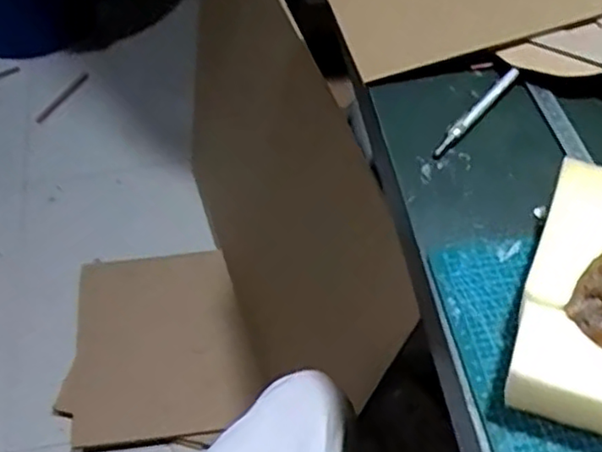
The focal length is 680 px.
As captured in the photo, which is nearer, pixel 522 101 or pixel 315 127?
pixel 522 101

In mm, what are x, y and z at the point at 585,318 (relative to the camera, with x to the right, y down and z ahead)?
(153, 50, 367)

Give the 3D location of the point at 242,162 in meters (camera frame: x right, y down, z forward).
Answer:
(-0.104, -0.113, 1.209)

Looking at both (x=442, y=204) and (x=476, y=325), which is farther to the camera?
(x=442, y=204)

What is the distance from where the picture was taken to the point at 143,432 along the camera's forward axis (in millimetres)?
1077

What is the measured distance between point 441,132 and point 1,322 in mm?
1442

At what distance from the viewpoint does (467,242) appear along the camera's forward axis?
45.1 centimetres

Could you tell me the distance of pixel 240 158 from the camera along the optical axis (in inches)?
47.96

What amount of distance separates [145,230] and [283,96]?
646 millimetres

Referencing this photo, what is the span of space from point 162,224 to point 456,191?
1.24 meters

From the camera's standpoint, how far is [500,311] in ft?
1.37

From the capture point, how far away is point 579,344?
36.3cm

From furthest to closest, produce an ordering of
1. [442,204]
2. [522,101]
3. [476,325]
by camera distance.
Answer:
[522,101], [442,204], [476,325]

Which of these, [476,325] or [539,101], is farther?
[539,101]

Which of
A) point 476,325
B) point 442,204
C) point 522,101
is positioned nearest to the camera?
point 476,325

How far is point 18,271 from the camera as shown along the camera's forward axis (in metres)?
1.54

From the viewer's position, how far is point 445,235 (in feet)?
1.49

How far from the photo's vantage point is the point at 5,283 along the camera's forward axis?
155.9cm

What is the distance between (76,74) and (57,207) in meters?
0.32

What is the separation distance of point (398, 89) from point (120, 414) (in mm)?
785

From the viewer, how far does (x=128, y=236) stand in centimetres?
161.8

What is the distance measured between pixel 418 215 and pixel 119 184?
1.09 metres

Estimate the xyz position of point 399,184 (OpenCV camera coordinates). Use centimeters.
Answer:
(6.9, -2.9, 48.2)
